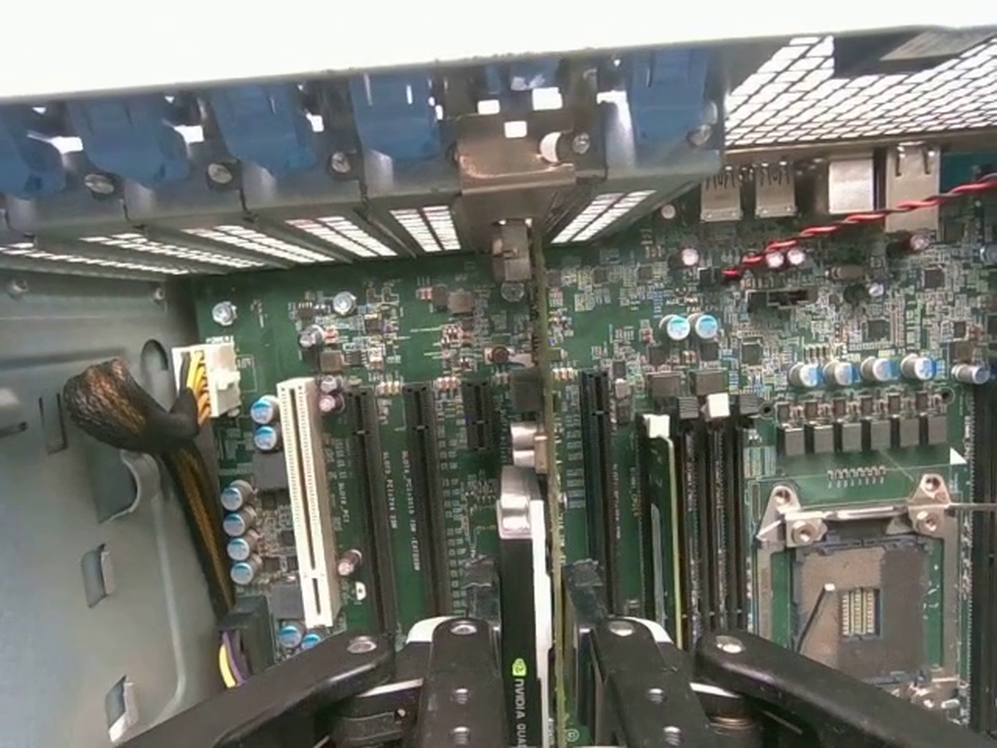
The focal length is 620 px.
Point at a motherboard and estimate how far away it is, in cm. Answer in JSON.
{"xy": [759, 437], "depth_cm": 22.4}
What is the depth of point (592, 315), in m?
0.218
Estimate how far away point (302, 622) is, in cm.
22.5
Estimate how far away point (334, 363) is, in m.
0.218
